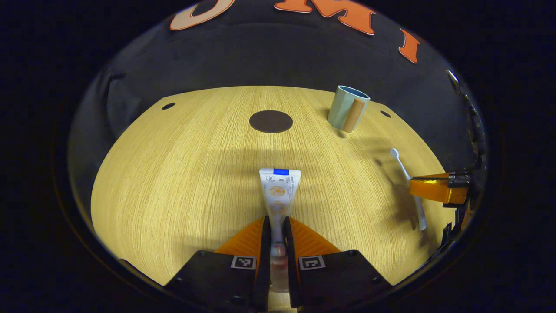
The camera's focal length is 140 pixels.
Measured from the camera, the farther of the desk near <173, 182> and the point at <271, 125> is the point at <271, 125>.
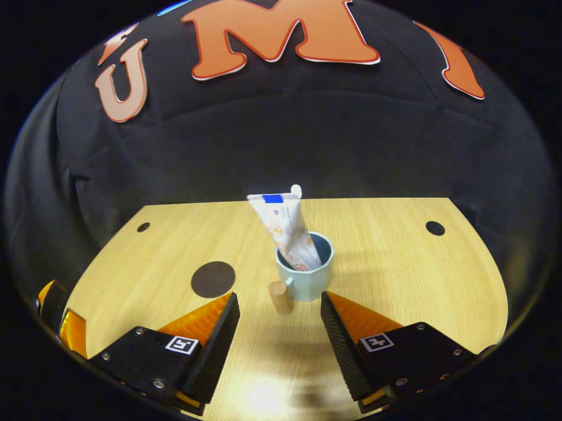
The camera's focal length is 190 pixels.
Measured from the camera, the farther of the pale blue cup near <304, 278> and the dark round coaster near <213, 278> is the dark round coaster.
